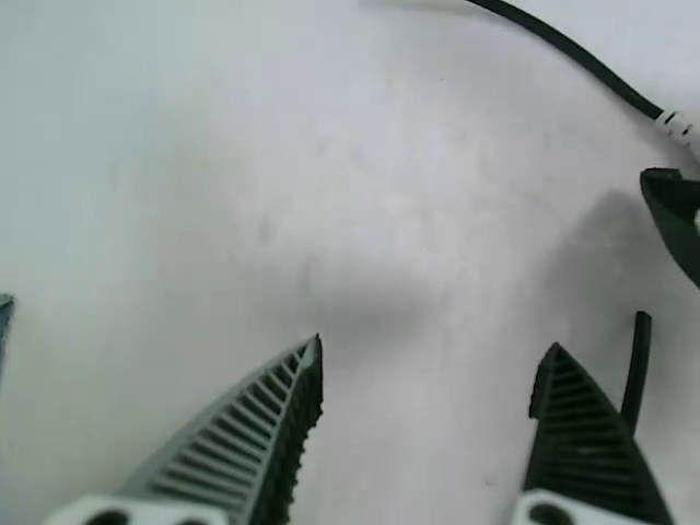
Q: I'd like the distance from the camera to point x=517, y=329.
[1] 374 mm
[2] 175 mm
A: [2]
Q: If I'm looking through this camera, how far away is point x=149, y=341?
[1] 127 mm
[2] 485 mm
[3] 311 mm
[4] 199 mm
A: [4]
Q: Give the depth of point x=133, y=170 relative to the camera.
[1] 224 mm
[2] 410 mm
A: [1]
